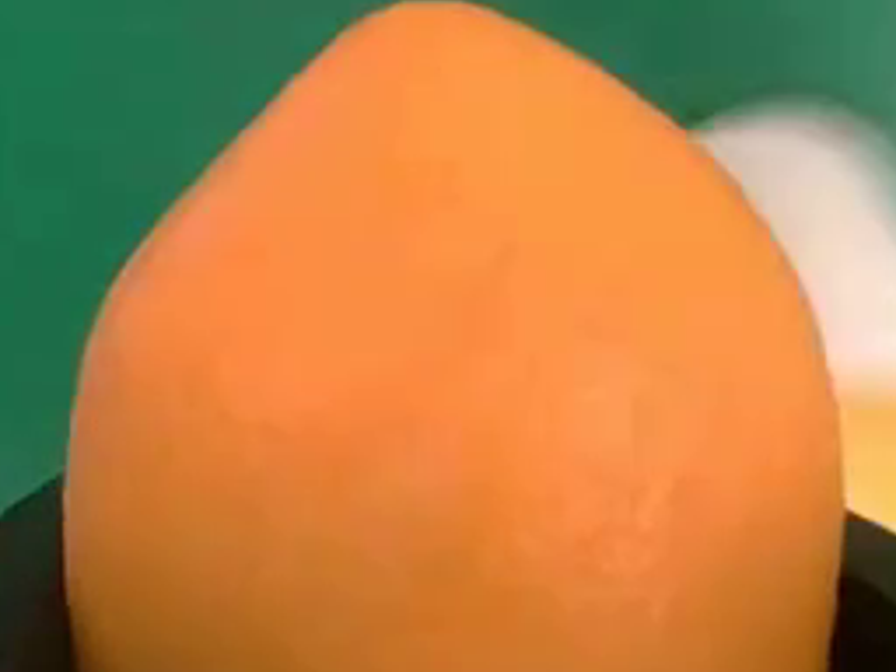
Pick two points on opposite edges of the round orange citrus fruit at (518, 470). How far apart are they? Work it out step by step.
Actual size ≈ 5.5 cm
Edges: (68, 470), (841, 470)
Size in the image = 841 - 68 = 773 px
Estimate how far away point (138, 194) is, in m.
0.230
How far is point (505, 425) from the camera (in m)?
0.069
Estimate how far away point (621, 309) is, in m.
0.072
